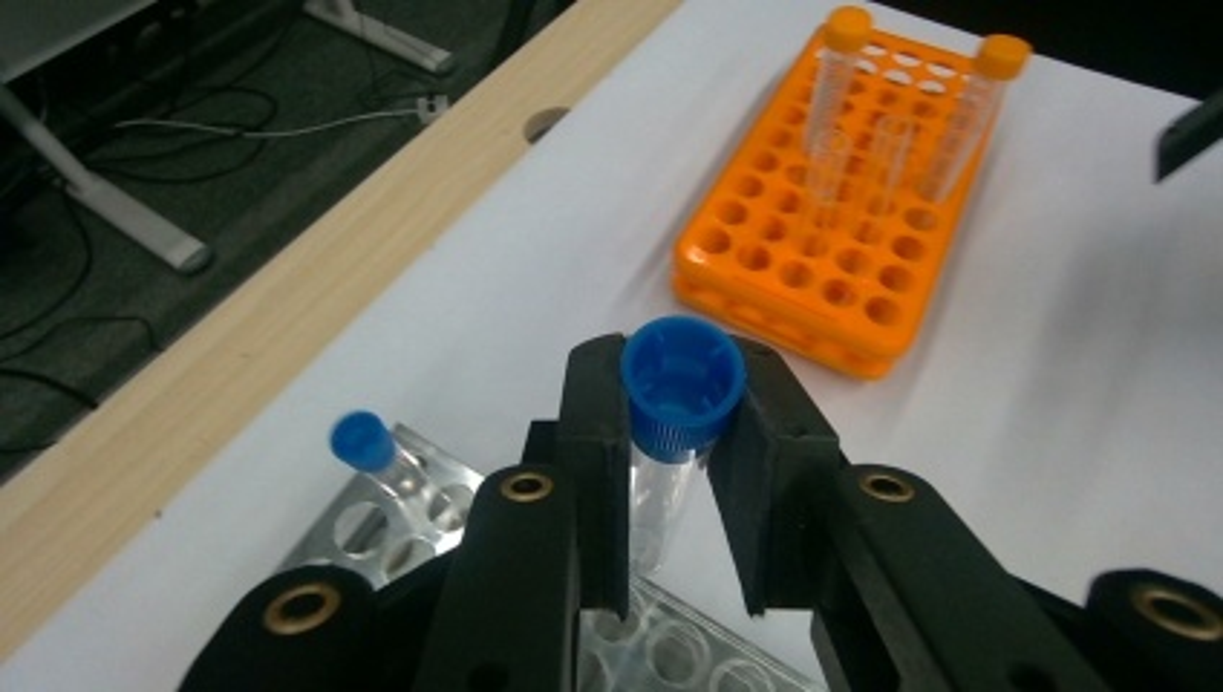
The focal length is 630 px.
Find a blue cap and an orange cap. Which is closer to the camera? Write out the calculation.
Blue cap: at (682, 361), depth ≈ 9.9 cm
Orange cap: at (1005, 50), depth ≈ 27.2 cm
Compare the depths: 9.9 < 27.2
Answer: blue cap
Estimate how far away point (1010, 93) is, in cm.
45.1
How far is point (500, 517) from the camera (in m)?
0.07
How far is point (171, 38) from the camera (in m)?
1.62
